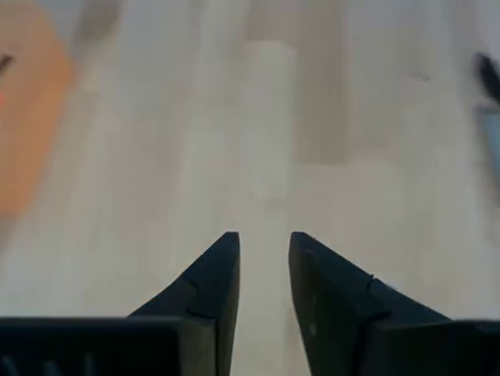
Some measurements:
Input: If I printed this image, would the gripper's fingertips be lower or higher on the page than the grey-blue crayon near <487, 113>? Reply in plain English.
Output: The gripper's fingertips are lower in the image.
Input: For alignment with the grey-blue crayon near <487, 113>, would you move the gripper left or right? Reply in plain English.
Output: With respect to the fingers, the grey-blue crayon near <487, 113> is located on the right.
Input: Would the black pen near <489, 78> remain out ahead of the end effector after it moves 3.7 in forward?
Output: yep
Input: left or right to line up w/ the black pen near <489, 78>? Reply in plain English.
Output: With respect to the fingers, the black pen near <489, 78> is located on the right.
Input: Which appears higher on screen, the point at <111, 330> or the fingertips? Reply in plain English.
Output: The fingertips are higher in the image.
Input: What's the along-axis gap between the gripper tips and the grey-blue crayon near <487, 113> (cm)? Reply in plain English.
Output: Only counting the approach direction, the grey-blue crayon near <487, 113> is forward of the fingertip plane by 19.9 cm.
